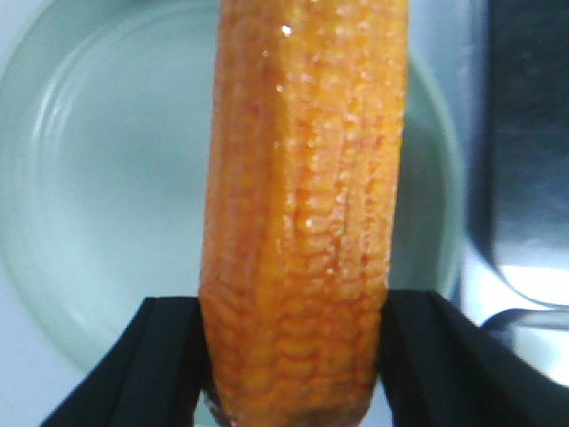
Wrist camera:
Between point (155, 298) and point (159, 239), the greater distance from the camera belongs to point (159, 239).
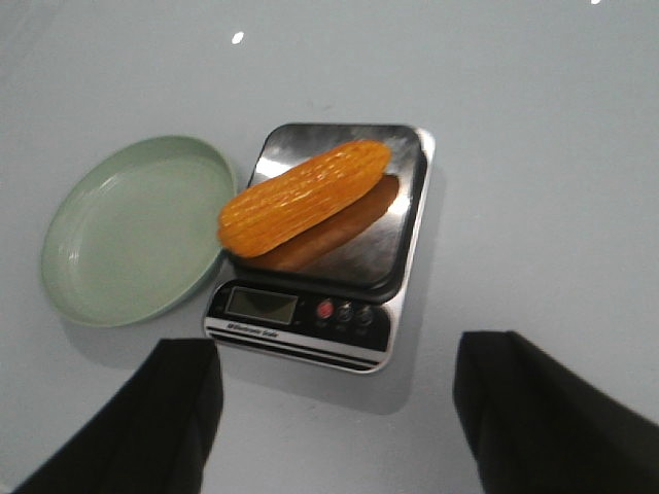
Between point (444, 47) and point (198, 408), the greater distance from the camera belongs to point (444, 47).
